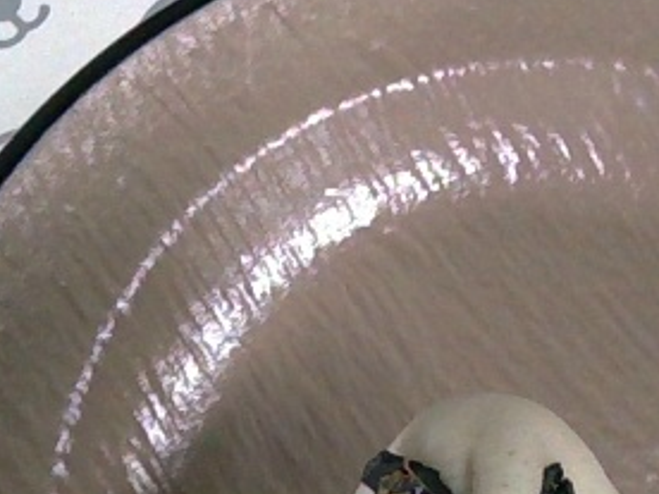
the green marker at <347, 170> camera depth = Can't see any green marker
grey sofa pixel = Can't see any grey sofa
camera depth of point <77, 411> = 16.1 cm
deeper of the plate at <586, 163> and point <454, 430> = The plate at <586, 163>
